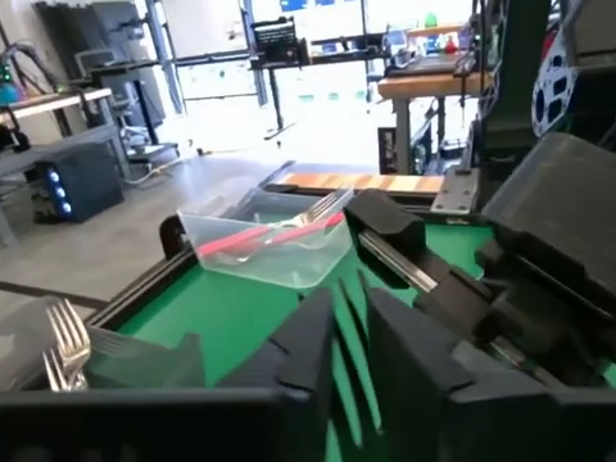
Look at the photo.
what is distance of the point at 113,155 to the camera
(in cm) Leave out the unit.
329.6
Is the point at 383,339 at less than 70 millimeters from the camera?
no
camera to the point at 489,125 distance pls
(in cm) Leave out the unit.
46.8
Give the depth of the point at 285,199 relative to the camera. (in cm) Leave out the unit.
62.0
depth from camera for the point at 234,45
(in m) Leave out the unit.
4.010
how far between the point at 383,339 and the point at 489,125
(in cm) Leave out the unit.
44.9
